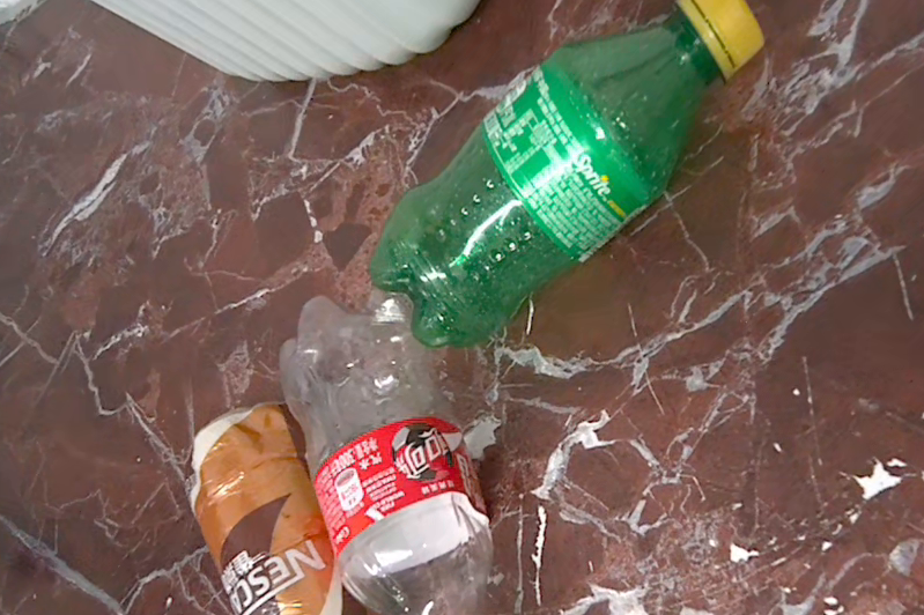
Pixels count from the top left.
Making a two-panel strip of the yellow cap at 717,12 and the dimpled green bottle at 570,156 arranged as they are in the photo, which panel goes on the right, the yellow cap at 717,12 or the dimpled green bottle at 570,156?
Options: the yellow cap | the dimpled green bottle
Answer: the yellow cap
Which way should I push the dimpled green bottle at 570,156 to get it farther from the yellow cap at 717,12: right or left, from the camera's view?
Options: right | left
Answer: left
